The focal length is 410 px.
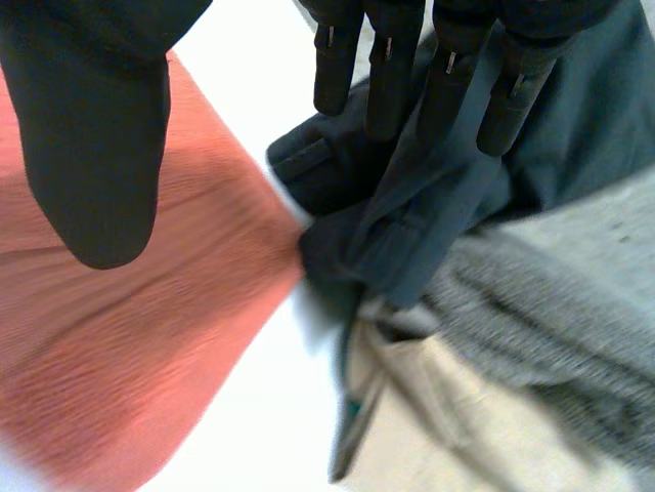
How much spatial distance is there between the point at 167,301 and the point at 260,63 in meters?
0.273

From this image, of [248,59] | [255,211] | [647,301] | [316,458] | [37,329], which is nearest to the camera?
[37,329]

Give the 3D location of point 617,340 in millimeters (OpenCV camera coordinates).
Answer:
(128, 43, 174)

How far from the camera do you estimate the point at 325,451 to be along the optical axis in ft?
0.681

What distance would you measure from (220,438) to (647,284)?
0.632m

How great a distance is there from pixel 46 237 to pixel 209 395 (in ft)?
0.289

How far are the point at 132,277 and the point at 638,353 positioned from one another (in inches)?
8.58

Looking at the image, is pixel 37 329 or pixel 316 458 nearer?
pixel 37 329

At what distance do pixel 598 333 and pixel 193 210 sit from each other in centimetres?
20.0

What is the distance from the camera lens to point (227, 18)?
358mm

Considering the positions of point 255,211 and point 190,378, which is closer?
point 190,378

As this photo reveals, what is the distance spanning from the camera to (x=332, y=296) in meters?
0.277

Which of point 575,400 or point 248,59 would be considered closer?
point 575,400

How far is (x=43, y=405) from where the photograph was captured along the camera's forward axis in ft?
0.405

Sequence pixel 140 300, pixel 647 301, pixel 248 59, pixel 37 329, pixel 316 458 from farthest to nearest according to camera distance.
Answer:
pixel 647 301 → pixel 248 59 → pixel 316 458 → pixel 140 300 → pixel 37 329

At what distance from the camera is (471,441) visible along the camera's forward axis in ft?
0.618

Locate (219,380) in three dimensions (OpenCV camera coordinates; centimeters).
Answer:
(-4.6, 6.1, 17.7)

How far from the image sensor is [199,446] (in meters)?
0.156

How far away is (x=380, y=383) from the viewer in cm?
21.2

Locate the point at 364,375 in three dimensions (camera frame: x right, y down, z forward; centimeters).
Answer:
(2.3, 7.4, 22.5)

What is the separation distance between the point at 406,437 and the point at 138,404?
12.3 centimetres

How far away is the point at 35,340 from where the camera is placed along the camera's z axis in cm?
12.9

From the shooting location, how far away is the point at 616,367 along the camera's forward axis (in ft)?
0.575
